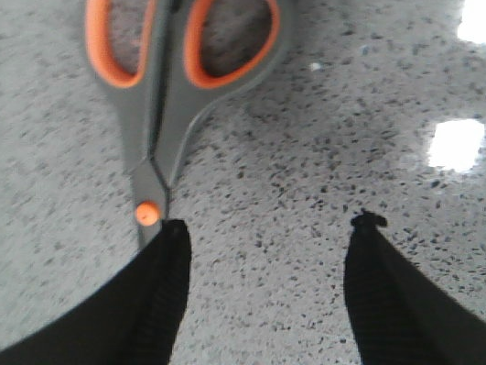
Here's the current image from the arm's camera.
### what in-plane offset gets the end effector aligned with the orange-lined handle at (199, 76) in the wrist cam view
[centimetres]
2.5 to the left, 3.0 up

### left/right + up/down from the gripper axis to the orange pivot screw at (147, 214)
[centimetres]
5.1 to the left, 3.1 down

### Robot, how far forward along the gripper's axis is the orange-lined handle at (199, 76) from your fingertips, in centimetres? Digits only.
6.7

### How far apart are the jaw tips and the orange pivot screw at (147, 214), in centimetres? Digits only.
9.3

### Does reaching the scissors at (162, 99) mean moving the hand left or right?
left

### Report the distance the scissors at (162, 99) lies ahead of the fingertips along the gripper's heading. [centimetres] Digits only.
7.1

